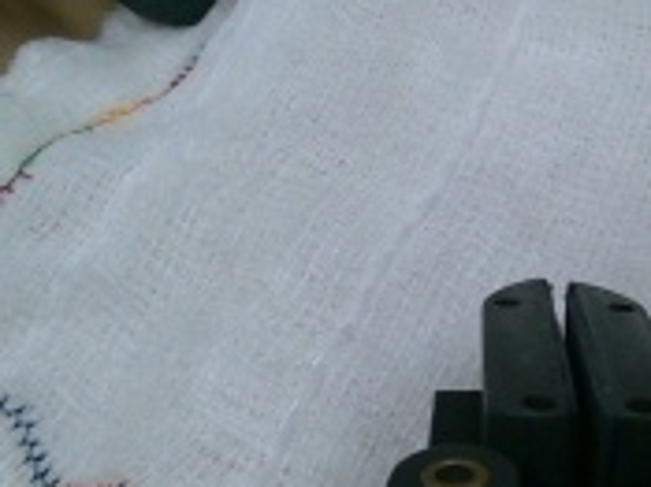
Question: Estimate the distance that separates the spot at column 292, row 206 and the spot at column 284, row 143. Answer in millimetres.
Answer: roughly 15 millimetres

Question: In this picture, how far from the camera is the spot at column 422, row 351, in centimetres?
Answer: Somewhere near 10.3 centimetres.

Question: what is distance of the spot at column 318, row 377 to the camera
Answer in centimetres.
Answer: Maybe 10.3 centimetres.

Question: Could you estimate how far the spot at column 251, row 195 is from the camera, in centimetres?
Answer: About 13.1 centimetres from the camera.

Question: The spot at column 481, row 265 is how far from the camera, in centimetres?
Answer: Looks like 11.1 centimetres.

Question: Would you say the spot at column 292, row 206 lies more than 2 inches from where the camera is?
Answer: Yes.

